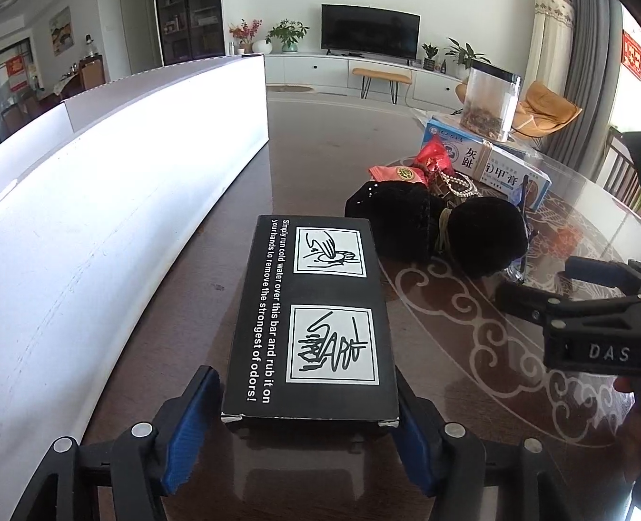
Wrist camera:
[request] Is the surface at (510, 440) nearer to the point the photo was taken from than the surface at (422, 102)? Write 1 for yes and 0 for no.
[reply] 1
[request] Depth ordering question: the surface at (172, 449) in front of the surface at (342, 273) relative to the camera? Write 1 for yes and 0 for no.
[reply] 1
[request] I need the depth offset of the surface at (164, 377) relative to the point at (79, 232), please.
[reply] ~29 mm
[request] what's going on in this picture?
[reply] a gripper is reaching around a small box on a shiny brown table with other odds and ends, in a living room with plants and a cabinet in the background.
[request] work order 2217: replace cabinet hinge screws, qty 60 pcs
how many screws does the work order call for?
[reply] 60 pcs
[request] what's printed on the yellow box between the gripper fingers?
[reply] the box is actually black, and it has white text about removing odors plus two white squares with drawings of hands.
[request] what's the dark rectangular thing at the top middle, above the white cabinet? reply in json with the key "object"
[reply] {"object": "tv"}
